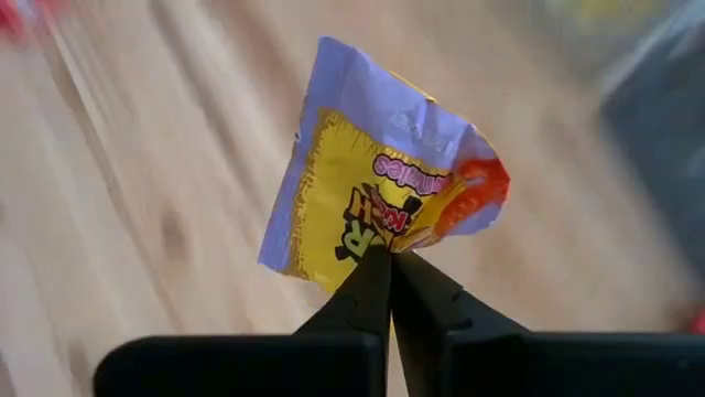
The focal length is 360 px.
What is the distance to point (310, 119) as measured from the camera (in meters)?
0.115

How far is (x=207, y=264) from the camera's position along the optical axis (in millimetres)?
277

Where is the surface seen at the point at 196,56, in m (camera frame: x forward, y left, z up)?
(0.317, 0.146, 0.126)

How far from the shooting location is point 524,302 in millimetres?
256

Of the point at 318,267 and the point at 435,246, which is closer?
the point at 318,267

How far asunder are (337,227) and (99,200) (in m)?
0.274

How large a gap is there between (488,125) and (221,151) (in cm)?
21.9

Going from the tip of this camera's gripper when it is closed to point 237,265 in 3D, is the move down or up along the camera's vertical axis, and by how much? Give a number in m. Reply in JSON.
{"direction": "down", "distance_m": 0.034}

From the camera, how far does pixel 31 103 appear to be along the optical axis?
317 millimetres

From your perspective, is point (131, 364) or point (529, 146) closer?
point (131, 364)

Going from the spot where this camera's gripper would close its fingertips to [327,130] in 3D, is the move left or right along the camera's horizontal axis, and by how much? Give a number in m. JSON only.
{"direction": "left", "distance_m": 0.021}

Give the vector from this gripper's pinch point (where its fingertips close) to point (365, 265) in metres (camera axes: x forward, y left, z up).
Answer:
(-0.020, 0.009, 0.002)

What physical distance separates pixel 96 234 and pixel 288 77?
0.204 metres

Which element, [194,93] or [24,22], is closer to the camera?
[194,93]

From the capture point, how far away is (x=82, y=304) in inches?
10.86

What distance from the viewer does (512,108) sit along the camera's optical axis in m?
0.287

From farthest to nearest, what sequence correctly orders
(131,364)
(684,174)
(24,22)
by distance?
(24,22) > (684,174) > (131,364)

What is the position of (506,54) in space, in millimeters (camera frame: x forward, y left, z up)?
(298, -123, 120)

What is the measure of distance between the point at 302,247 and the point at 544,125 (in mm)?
243

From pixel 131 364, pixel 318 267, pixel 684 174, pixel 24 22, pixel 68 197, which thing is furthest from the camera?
pixel 24 22

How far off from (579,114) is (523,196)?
0.274 feet

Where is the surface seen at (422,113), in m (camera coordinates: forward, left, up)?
(0.106, -0.019, 0.025)

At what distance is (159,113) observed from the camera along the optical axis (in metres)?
0.307

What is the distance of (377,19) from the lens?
313 millimetres

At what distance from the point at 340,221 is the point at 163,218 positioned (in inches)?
9.02

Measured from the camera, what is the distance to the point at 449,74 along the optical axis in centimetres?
29.7

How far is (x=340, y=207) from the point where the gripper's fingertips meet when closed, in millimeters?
23
